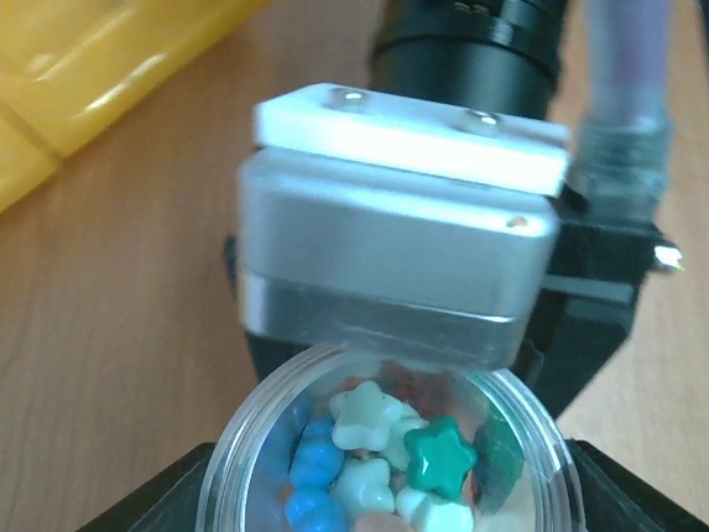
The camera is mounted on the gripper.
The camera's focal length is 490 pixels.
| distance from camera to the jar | 9 centimeters |
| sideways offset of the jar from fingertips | right by 3 centimeters |
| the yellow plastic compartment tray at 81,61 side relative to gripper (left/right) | left |
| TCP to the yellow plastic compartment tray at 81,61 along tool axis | 13 centimeters |
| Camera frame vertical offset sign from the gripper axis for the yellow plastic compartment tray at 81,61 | up |
